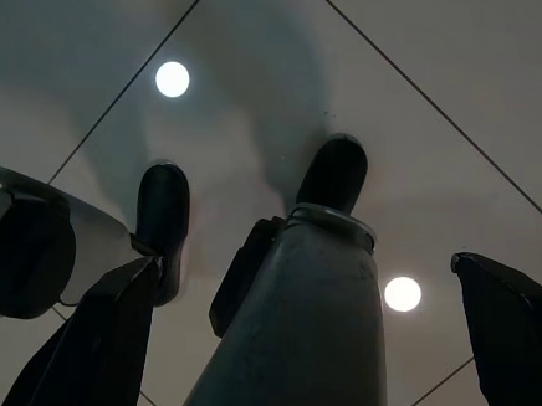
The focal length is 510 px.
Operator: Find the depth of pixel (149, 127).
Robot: 666 mm.
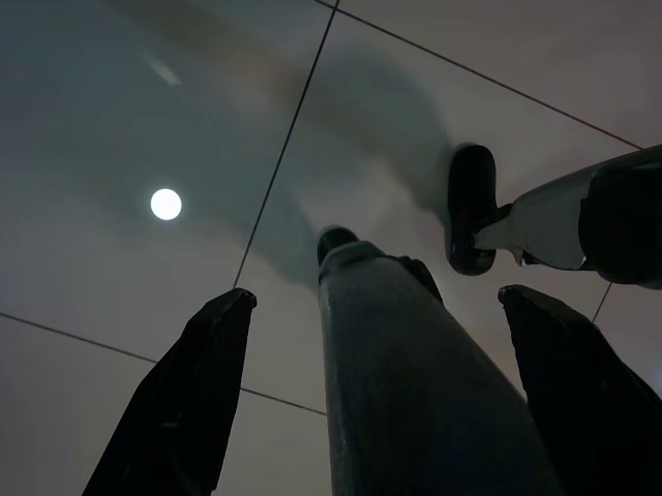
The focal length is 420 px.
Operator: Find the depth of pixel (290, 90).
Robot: 594 mm.
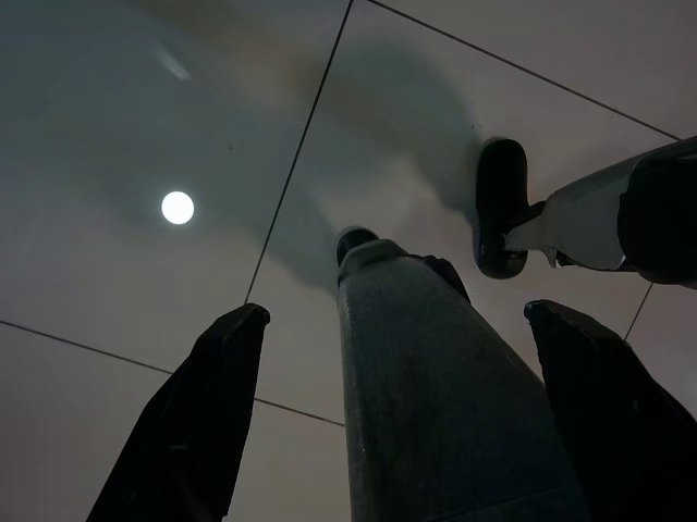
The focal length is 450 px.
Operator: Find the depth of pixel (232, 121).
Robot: 585 mm.
